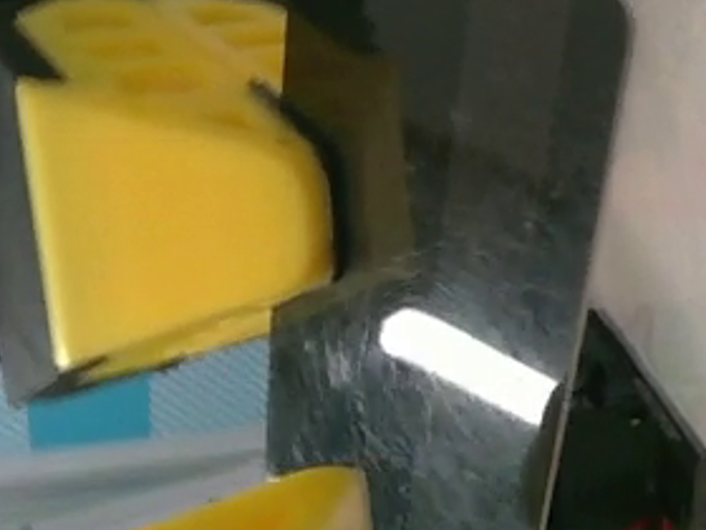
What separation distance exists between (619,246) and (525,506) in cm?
45.8

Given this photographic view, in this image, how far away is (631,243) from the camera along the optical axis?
520mm

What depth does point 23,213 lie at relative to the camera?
0.128 meters

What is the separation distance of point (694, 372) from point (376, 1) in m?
0.402

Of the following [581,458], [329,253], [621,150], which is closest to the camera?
[329,253]

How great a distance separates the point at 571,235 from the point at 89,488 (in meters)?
0.680

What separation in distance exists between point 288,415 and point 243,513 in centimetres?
4.9

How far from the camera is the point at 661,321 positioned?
490 mm

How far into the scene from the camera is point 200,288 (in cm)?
11.8

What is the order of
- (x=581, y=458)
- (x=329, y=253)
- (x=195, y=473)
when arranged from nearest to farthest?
1. (x=329, y=253)
2. (x=581, y=458)
3. (x=195, y=473)

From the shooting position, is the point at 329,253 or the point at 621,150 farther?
the point at 621,150

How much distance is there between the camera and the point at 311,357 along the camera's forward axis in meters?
0.126

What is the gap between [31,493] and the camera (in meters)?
0.703

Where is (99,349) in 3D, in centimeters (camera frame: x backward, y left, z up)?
(-12.4, 2.9, -0.9)

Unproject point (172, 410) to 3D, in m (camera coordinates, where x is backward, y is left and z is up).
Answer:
(-0.751, 0.124, -0.100)

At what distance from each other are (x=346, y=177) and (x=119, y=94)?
30 millimetres

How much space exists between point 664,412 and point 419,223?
42.6cm

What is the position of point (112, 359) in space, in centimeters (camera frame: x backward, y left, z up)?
(-12.9, 2.9, -1.1)

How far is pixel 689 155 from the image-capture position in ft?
1.474

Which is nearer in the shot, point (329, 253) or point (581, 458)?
point (329, 253)

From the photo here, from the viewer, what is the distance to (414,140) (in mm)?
99

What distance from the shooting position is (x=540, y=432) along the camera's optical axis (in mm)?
93
